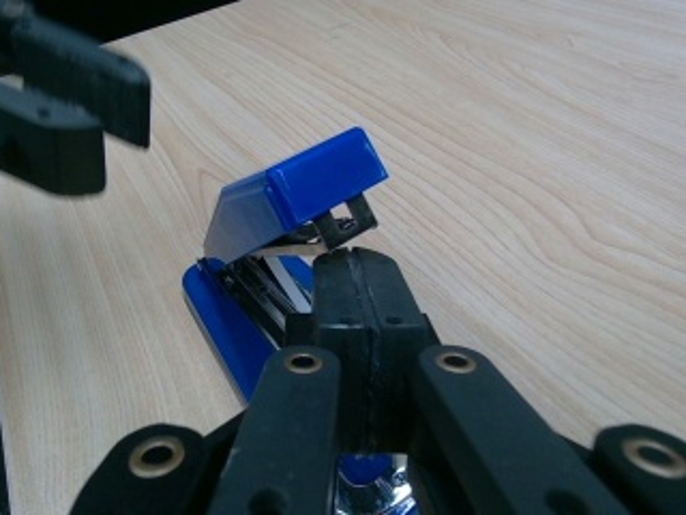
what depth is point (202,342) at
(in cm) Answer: 19.0 centimetres or so.
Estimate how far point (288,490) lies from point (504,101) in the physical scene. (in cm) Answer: Around 30.7 centimetres, point to point.
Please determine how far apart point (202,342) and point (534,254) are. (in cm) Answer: It's about 14.9 centimetres.
